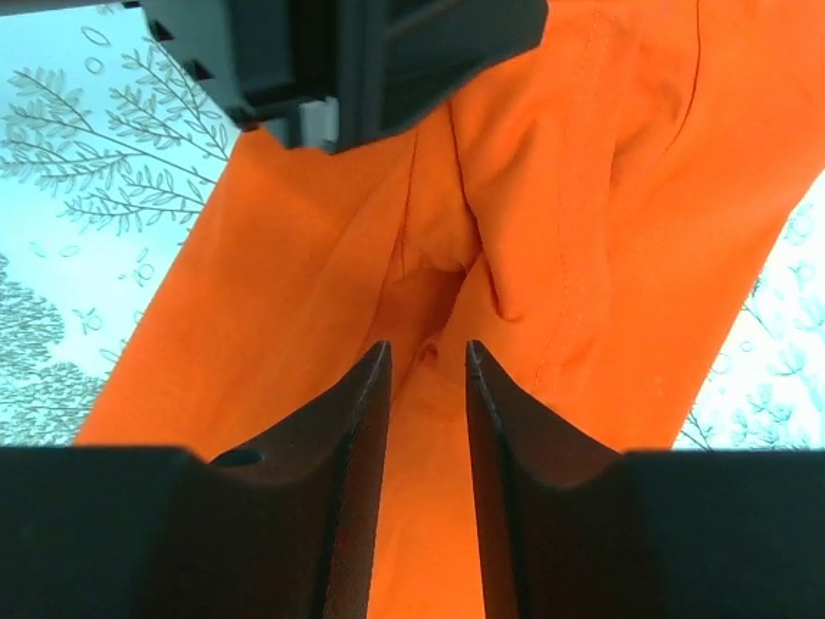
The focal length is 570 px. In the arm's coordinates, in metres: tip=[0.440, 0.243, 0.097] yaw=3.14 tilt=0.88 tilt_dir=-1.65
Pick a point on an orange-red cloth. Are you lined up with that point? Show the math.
Orange-red cloth: at (579, 217)
Going straight down, the gripper lands at: (413, 331)
Error right in the image ≈ 0.060 m
Error up in the image ≈ 0.042 m
Image right, in the arm's axes = (cos(yaw), sin(yaw)) = (cos(3.14), sin(3.14)) = (-1.000, 0.002)
Image up, in the arm's axes = (-sin(yaw), cos(yaw)) = (-0.002, -1.000)
Move = error right × image right + error up × image up = 0.060 × (-1.000, 0.002) + 0.042 × (-0.002, -1.000) = (-0.060, -0.042) m
New position = tip + move = (0.440, 0.243) + (-0.060, -0.042) = (0.380, 0.201) m
Distance to move = √((-0.060)² + (-0.042)²) = 0.073 m
Lined up (within 0.02 m)? 0.073 ≥ 0.02, so no
